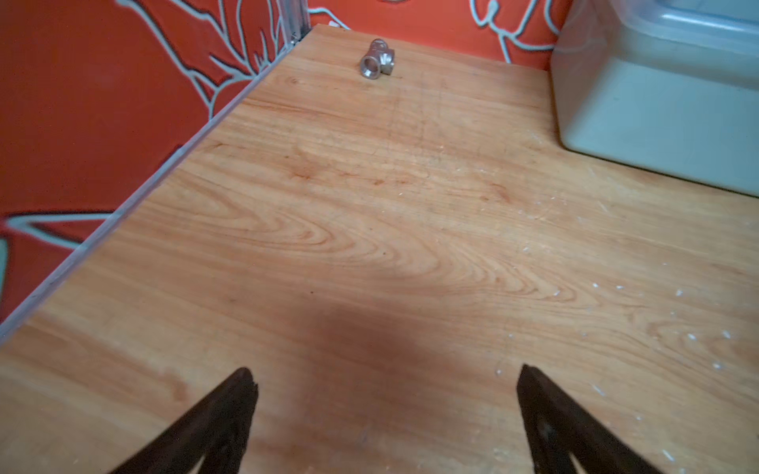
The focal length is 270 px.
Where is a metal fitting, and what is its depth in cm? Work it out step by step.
Position in the image: (376, 59)
Edge pixels: (365, 53), (392, 70)
Apparent size = √((392 - 365)² + (70 - 53)²) = 32 px
Physical size ≈ 3.7 cm
Distance = focal length × physical size / apparent size = 270 × 3.7 / 32 = 31.2 cm
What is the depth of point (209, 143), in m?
0.265
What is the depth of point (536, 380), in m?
0.085
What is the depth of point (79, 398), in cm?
14.6
